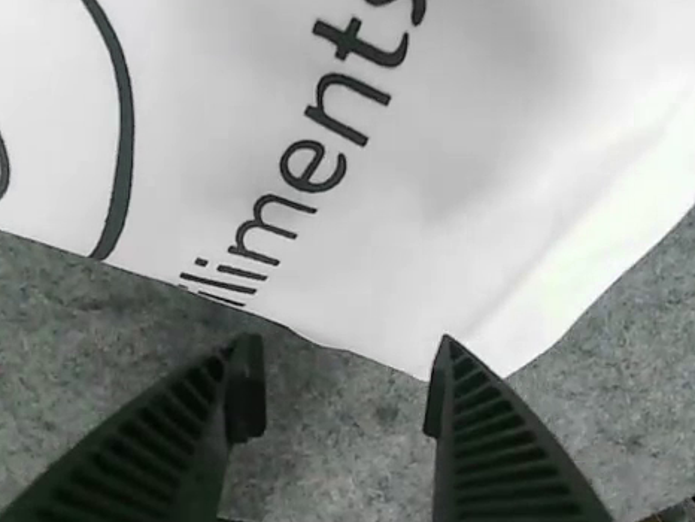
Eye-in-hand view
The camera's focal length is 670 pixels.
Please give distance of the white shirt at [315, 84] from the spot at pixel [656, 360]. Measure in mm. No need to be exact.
Approximately 165 millimetres.
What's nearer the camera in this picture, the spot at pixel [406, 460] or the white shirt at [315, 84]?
The white shirt at [315, 84].
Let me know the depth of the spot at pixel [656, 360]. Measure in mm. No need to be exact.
Approximately 230 millimetres.
